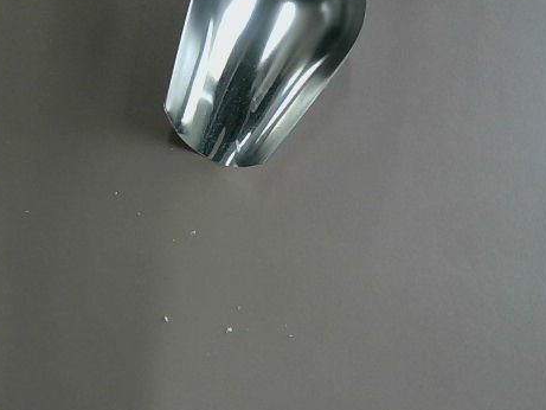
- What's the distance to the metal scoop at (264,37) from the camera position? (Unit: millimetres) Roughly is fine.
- 324 mm.
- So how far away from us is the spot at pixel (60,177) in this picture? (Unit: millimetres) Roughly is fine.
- 340 mm.
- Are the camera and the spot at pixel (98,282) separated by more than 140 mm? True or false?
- True.
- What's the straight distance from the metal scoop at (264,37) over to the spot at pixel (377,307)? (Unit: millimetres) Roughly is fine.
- 184 mm.
